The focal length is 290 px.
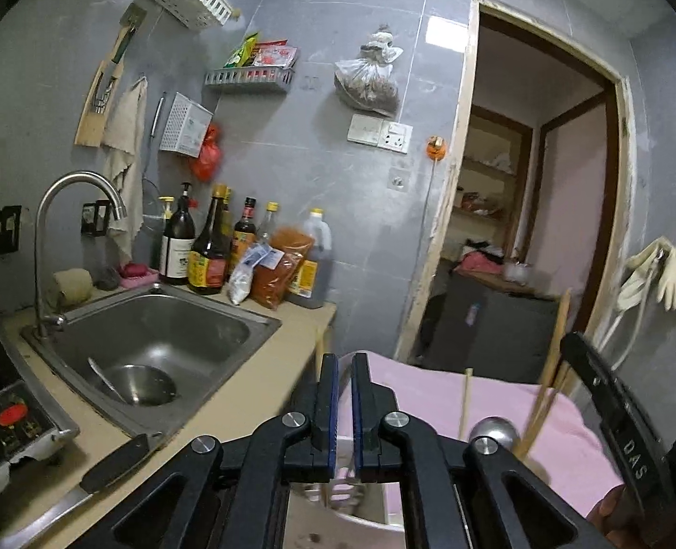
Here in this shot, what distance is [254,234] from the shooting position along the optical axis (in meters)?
0.794

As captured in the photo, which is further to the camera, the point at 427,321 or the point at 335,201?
the point at 427,321

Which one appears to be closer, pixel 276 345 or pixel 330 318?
pixel 276 345

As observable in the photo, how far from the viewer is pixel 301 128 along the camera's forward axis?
2.520ft

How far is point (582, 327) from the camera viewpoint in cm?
80.5

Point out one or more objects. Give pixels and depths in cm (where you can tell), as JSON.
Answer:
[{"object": "pink cloth", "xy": [505, 408], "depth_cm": 41.5}, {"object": "white plastic basket", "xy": [339, 532]}, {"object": "steel sink", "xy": [159, 334], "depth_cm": 58.5}, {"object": "beige counter", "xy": [263, 386], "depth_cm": 38.1}, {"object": "ladle", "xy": [141, 383], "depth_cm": 44.5}]

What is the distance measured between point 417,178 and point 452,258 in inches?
53.39

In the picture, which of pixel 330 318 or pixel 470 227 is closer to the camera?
pixel 330 318

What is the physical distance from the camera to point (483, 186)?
6.426 feet

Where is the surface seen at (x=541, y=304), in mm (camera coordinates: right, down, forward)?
(944, 128, 1101)

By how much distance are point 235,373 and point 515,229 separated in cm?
208.3

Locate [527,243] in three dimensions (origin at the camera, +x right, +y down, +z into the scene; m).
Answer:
(1.318, -0.231, 1.707)

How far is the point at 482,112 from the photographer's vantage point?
68.93 inches

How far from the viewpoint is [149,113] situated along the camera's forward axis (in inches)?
20.76

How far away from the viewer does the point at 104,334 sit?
0.434 m

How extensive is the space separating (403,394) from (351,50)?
3.065 ft

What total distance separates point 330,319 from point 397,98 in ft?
2.051

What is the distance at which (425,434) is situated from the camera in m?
0.066
